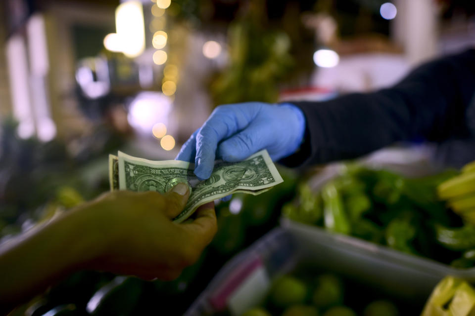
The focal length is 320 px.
Query: how far between the blue latex glove near (244, 135) and the one dollar bill near (183, 172)
A. 0.083 metres
B. 0.126 metres
C. 0.055 metres
Result: A. 0.083 metres
Query: I need to know which is nearer the camera, the one dollar bill near (183, 172) or the blue latex glove near (244, 135).
A. the one dollar bill
B. the blue latex glove
Result: A. the one dollar bill
Query: Length of the one dollar bill near (183, 172)?
A. 0.093 metres
B. 0.142 metres
Result: B. 0.142 metres
